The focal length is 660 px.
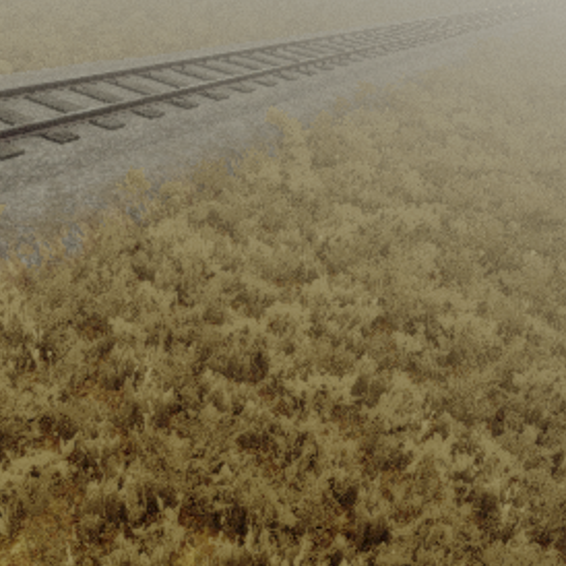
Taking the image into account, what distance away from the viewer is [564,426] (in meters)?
7.16

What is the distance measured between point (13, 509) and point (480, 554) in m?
3.26

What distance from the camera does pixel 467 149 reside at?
14041 millimetres

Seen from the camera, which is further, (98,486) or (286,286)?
(286,286)

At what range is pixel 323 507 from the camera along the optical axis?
18.0 feet

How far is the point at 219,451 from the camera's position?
19.2 ft

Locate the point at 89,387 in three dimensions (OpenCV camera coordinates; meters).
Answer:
(-1.83, 0.93, 6.36)

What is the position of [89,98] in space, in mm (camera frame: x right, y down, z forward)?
(-3588, -3429, 11591)

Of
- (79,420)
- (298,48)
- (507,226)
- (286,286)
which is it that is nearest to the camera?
(79,420)

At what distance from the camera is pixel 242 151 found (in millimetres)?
11285

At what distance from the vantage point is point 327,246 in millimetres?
9535

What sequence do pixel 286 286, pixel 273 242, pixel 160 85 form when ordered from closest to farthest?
pixel 286 286 < pixel 273 242 < pixel 160 85

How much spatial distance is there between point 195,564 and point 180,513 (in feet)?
1.41

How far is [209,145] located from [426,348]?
17.3 ft

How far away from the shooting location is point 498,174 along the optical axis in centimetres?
1327

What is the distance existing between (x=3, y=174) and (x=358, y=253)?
4821 millimetres

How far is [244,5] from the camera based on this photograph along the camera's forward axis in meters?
28.3

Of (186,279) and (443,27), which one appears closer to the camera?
(186,279)

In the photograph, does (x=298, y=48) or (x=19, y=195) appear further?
(x=298, y=48)

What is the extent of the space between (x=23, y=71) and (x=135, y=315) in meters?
9.65

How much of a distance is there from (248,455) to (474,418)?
237cm

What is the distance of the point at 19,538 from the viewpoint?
4970 millimetres

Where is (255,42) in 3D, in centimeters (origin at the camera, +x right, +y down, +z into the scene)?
(-88, -765, 1994)
